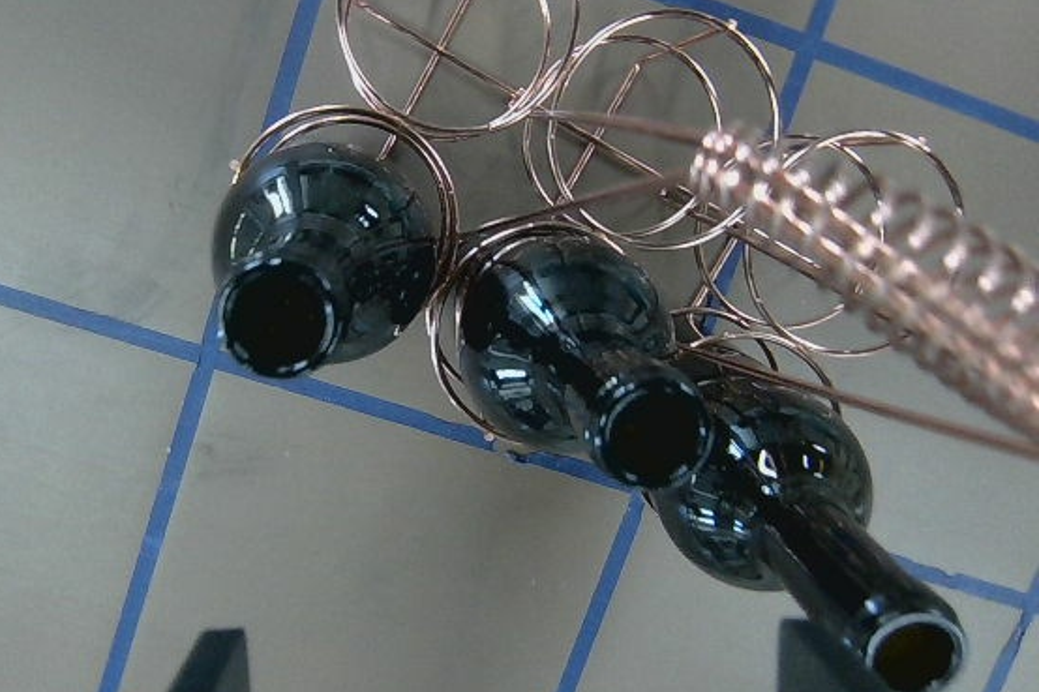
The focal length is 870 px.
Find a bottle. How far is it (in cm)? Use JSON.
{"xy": [565, 327], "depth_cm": 25.3}
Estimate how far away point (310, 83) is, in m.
0.416
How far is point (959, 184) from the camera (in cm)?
44.0
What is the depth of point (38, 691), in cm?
46.3
